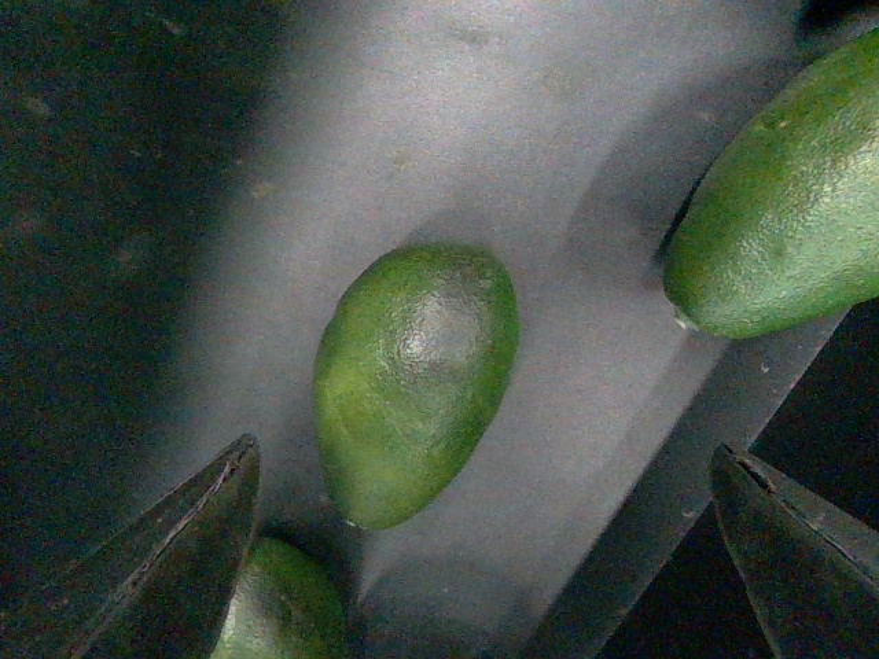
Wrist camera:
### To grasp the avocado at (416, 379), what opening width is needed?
Roughly 5.3 cm

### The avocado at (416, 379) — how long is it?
Roughly 8.9 cm

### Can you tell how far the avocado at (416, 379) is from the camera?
Roughly 14.0 cm

